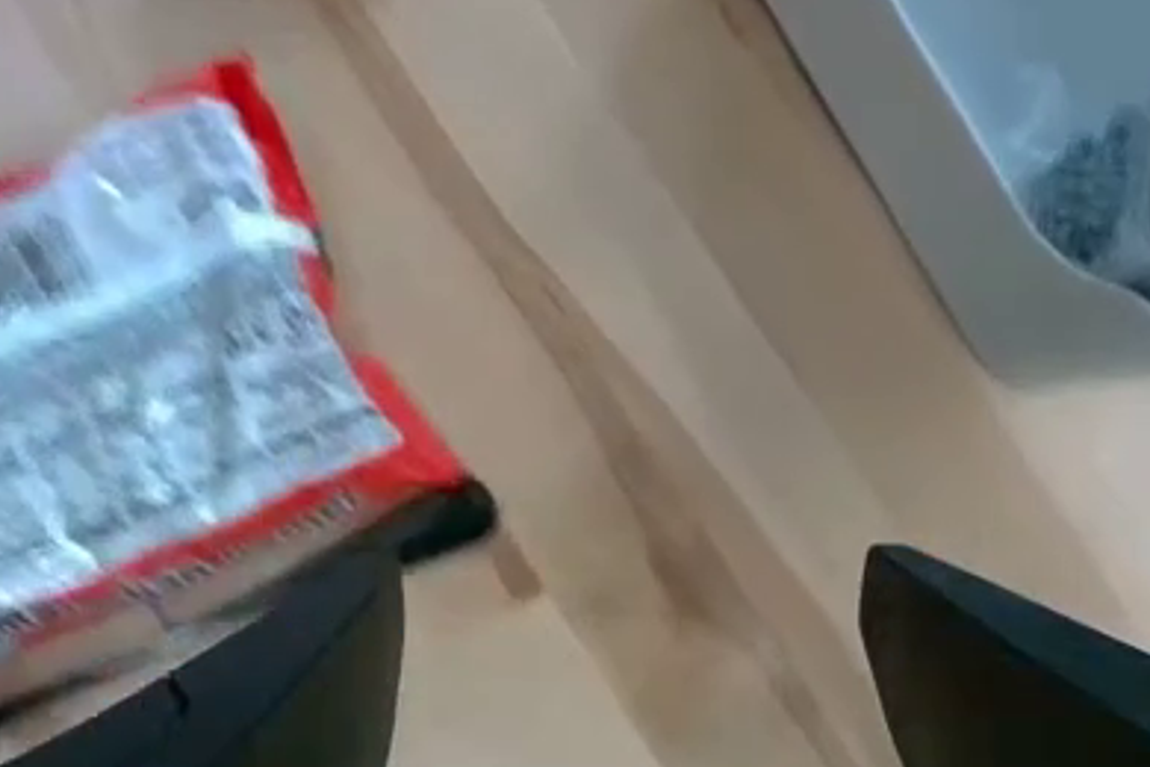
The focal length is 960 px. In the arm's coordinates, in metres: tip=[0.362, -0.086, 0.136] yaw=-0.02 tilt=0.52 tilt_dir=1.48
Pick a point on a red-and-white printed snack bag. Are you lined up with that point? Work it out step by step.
Red-and-white printed snack bag: at (92, 420)
Going straight down, the gripper lands at: (584, 600)
Error right in the picture ≈ -0.115 m
Error up in the picture ≈ 0.041 m
Picture right, in the arm's axes = (cos(yaw), sin(yaw)) = (cos(-0.02), sin(-0.02)) = (1.000, -0.020)
Picture up, in the arm's axes = (-sin(yaw), cos(yaw)) = (0.020, 1.000)
Move = error right * picture right + error up * picture up = -0.115 * (1.000, -0.020) + 0.041 * (0.020, 1.000) = (-0.114, 0.043) m
New position = tip + move = (0.362, -0.086) + (-0.114, 0.043) = (0.248, -0.043) m
Length of the move = sqrt((-0.114)^2 + 0.043^2) = 0.122 m
Lined up (within 0.02 m)? 0.122 >= 0.02, so no
